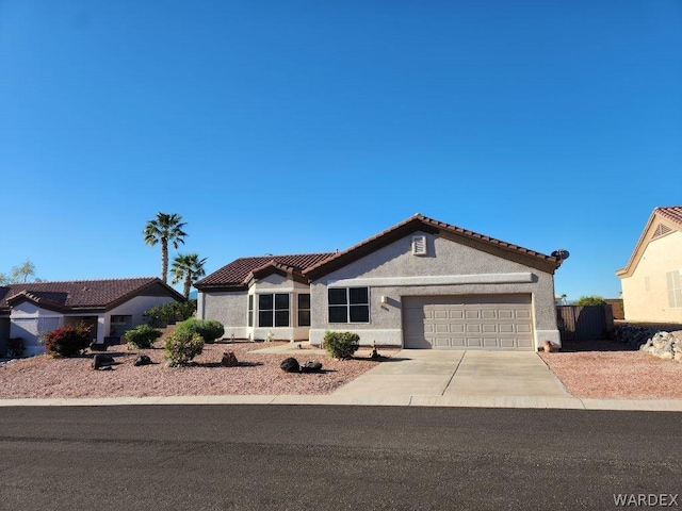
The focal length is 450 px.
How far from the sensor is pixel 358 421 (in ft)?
26.6

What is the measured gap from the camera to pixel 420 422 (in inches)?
311

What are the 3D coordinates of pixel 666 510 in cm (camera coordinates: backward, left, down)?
(-442, -320, 251)

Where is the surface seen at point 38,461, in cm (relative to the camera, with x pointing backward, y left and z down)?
(-652, 437, 299)

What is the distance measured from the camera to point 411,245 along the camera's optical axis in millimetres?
19562

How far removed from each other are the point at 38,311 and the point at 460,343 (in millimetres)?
29773

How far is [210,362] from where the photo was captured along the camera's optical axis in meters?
16.4

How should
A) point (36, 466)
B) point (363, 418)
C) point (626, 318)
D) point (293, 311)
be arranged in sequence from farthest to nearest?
1. point (626, 318)
2. point (293, 311)
3. point (363, 418)
4. point (36, 466)

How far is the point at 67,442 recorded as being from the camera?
296 inches

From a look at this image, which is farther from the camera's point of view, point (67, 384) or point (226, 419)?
point (67, 384)

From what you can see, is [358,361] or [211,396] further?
[358,361]

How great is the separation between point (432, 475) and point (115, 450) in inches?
189

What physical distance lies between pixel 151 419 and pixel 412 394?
217 inches

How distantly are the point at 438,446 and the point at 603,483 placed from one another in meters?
2.12

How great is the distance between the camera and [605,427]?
716cm

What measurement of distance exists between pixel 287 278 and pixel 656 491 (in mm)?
20007

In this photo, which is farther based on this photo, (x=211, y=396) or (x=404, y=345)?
(x=404, y=345)

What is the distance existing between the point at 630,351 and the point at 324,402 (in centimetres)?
1280

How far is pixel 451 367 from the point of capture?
45.5 ft

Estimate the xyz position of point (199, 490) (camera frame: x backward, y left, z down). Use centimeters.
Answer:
(-523, 164, 273)

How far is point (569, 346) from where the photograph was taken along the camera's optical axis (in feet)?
62.4

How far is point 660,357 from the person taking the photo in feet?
47.3

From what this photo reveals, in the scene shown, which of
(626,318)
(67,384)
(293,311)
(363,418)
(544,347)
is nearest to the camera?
(363,418)
